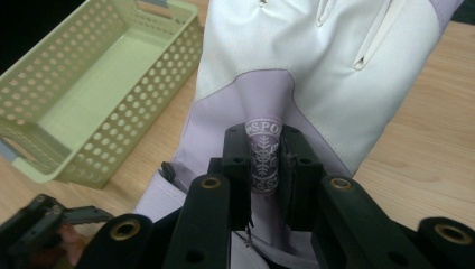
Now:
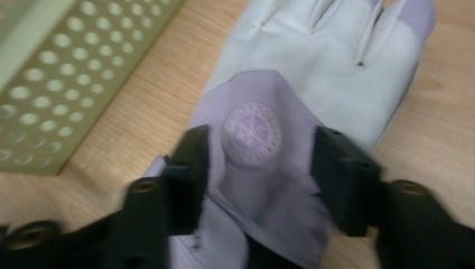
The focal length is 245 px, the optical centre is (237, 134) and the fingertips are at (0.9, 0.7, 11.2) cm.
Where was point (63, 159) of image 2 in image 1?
[106, 178]
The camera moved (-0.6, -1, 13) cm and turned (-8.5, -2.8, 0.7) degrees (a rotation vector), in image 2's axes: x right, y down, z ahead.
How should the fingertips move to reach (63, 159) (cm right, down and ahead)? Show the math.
In image 1: (106, 178)
Lens distortion: small
Corrected for the turn = (106, 178) rotated by (8.5, 2.8, -0.7) degrees = (123, 142)
Parallax in x = 123 - 63 = 60 px
Pixels from centre = 123 - 237 = -114 px
Depth = (focal length · move right - pixels from centre · move ahead) / parallax = (245 · (-0.6) - (-114) · 13) / 60 = (-147 - (-1482)) / 60 = 1335 / 60 = 22.2 cm
Right of the camera ≈ -16.0 cm
Down from the camera ≈ 2.3 cm
From the fingertips = (right, down, depth) - fingertips = (-16.0, 2.3, 22.2) - (0.9, 0.7, 11.2) = (-16.9, 1.6, 11.0) cm
Between the fingers? no
